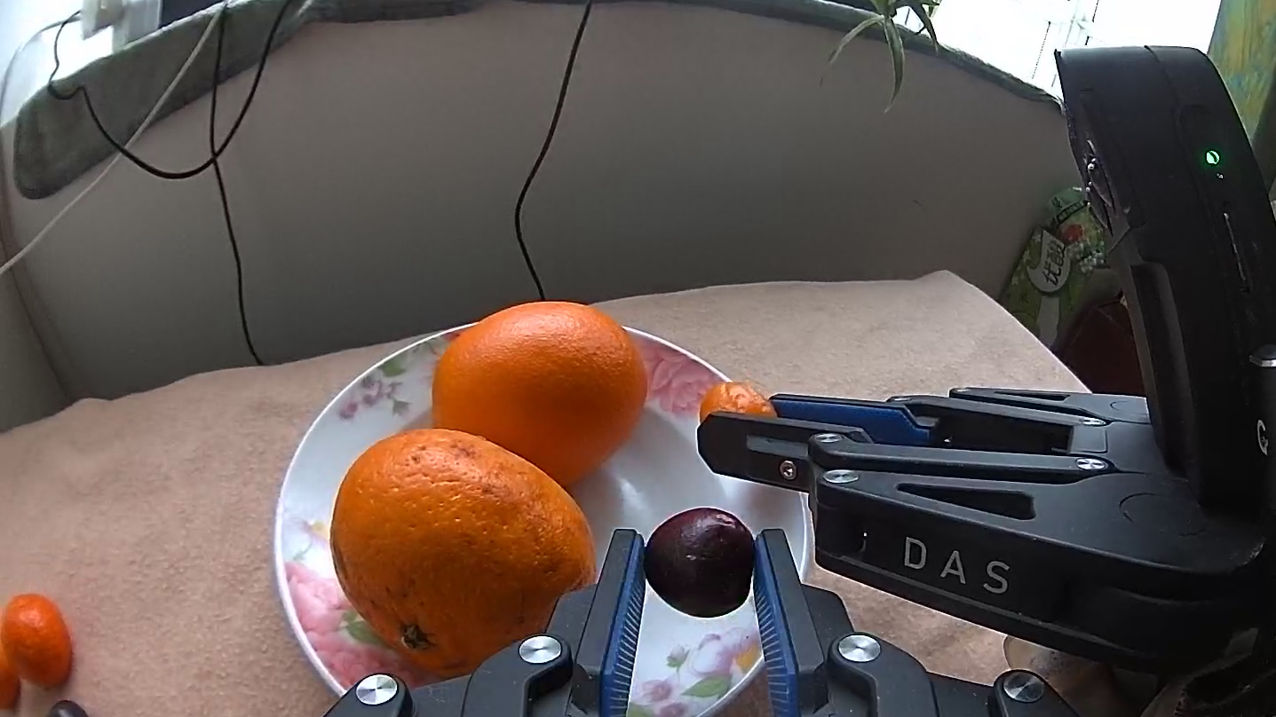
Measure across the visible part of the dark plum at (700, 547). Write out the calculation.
Actual size ~ 2.4 cm
Edges: (692, 615), (705, 507)
Size in the image = sqrt((705 - 692)**2 + (615 - 507)**2) = 109 px
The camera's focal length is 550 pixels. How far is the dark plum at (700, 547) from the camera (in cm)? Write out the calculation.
Distance = focal length * actual size / size in the image = 550 * 2.4 / 109 = 12.1 cm
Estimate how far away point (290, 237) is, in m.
0.289
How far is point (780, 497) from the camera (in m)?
0.181
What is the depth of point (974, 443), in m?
0.146
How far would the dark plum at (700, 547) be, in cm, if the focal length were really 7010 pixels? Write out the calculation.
Distance = focal length * actual size / size in the image = 7010 * 2.4 / 109 = 154.3 cm
